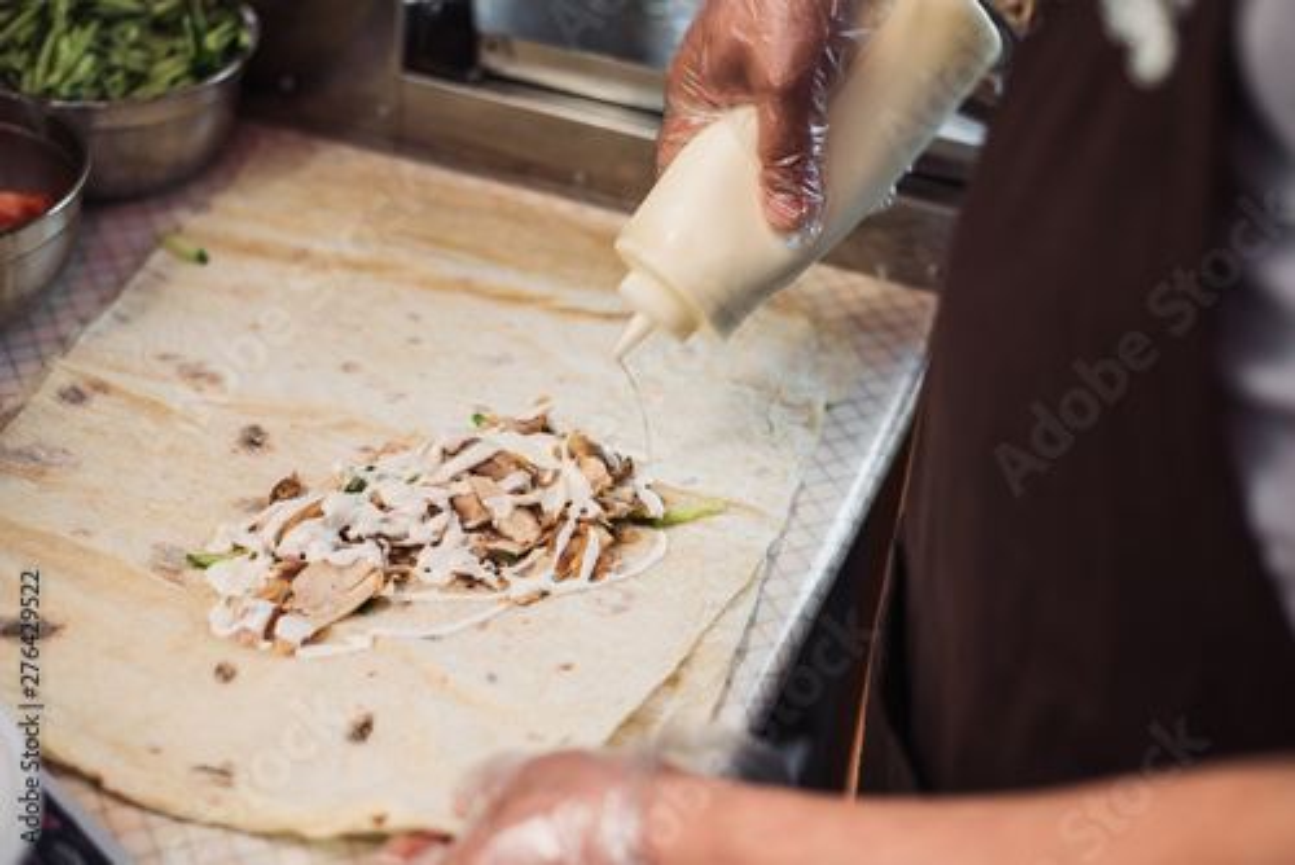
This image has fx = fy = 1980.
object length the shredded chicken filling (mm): 200
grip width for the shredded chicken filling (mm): 86
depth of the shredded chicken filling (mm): 883
